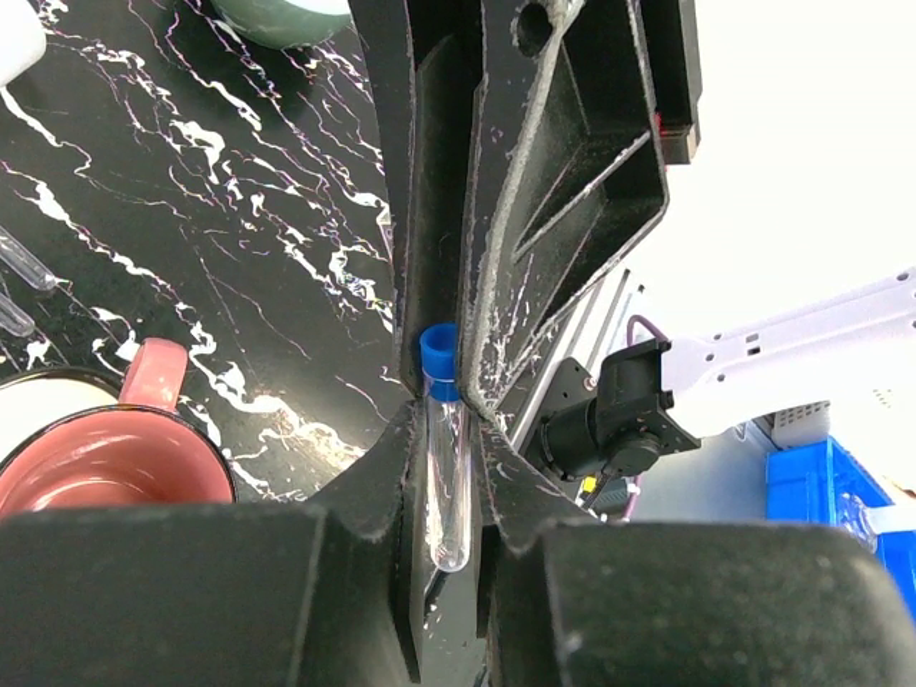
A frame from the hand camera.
Query: Is the pink cup still farther away than 70 millimetres along the line the tool tip is pointing? Return a boolean.
Result: false
Query: How far the fingers are from the tube at 450,475, in millimetres? Reply in plain English.
Result: 18 millimetres, roughly.
Query: Is the pink cup left or right of the robot hand? Reply in plain English.
Result: Left, that's it.
